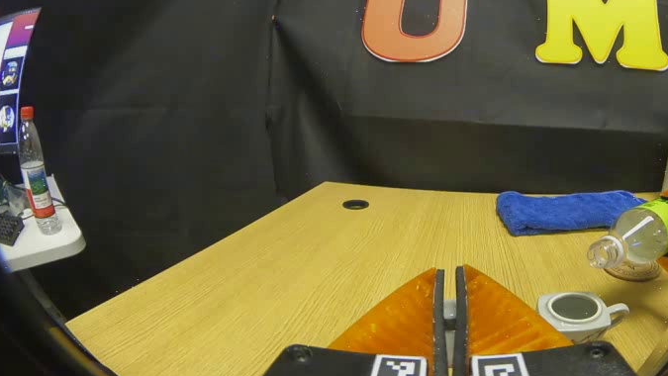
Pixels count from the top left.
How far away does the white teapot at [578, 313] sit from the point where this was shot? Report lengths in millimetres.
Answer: The camera is 170 mm from the white teapot at [578, 313].
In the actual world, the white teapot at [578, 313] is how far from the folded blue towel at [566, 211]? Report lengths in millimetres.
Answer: It comes to 360 mm.
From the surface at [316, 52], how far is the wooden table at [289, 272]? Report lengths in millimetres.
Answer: Estimated: 644 mm.
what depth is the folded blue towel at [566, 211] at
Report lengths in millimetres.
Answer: Around 442 mm.
